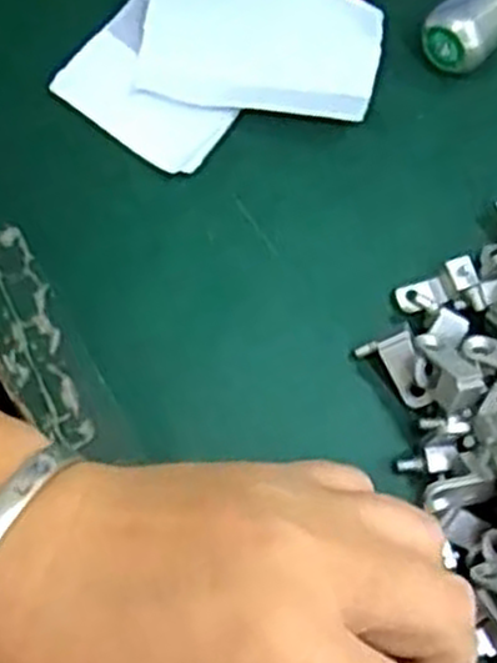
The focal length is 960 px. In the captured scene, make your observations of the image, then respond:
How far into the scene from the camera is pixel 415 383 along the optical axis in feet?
0.912

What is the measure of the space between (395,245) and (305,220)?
0.029 m

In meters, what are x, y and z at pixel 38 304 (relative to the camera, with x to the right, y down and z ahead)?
(-0.063, -0.008, 0.284)

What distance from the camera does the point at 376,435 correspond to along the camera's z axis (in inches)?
11.12

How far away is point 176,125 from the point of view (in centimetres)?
30.4

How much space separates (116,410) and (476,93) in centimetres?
15.6

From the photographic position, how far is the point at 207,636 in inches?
7.58

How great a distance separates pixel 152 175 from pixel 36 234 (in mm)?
40

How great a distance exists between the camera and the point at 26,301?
28.5cm

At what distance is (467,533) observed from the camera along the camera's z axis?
0.265m

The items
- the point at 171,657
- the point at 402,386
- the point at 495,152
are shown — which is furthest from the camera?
the point at 495,152

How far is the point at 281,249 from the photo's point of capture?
0.979 ft

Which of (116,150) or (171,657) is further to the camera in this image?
(116,150)

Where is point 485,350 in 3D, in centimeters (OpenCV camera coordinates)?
(6.6, 0.6, 27.4)

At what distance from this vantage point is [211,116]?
30.5 cm

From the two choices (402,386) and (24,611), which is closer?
(24,611)

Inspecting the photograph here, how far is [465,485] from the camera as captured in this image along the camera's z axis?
0.257 meters

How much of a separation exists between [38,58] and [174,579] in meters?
0.185

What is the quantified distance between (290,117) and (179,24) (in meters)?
0.048

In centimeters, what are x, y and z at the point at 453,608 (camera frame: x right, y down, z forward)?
(4.7, 6.3, 21.6)

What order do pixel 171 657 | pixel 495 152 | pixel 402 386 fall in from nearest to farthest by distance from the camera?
pixel 171 657 < pixel 402 386 < pixel 495 152

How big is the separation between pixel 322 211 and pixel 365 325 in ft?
0.125

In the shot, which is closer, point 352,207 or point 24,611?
point 24,611
